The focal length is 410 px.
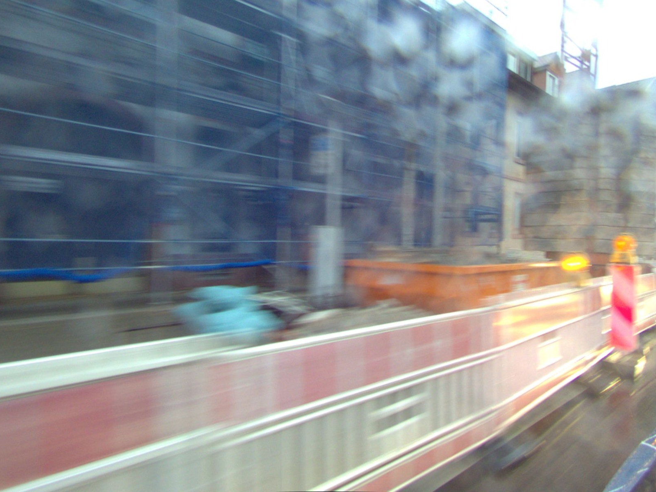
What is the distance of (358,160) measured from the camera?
12541 mm

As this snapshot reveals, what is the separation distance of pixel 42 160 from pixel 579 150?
452 inches

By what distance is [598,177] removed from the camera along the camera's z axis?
10222mm

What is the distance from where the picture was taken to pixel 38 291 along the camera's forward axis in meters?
7.62

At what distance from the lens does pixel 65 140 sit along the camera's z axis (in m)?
7.74

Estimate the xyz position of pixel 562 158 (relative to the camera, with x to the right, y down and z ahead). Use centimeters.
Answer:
(604, -217, 1050)

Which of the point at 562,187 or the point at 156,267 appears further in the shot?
the point at 562,187

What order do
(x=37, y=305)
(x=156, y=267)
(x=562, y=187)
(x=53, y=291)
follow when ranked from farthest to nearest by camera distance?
(x=562, y=187) > (x=156, y=267) > (x=53, y=291) > (x=37, y=305)

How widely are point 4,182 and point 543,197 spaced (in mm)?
12067

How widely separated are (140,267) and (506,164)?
16.5 m

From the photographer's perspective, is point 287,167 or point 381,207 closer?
point 287,167

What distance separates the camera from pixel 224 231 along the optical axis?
7.90m

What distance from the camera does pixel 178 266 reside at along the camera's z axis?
732 centimetres

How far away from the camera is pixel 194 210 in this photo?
9185 millimetres

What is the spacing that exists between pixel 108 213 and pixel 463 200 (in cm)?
1300

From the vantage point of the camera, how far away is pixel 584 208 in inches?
406

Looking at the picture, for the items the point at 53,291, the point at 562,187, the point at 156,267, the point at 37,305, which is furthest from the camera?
the point at 562,187

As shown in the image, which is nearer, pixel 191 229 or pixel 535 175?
pixel 191 229

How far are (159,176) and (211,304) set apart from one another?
272 cm

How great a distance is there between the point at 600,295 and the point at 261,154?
7.79 meters

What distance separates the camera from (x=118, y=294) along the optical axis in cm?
814

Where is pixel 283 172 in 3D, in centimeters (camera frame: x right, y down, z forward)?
(-98, -152, 875)

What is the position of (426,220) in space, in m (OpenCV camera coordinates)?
(2.93, -0.74, 12.12)
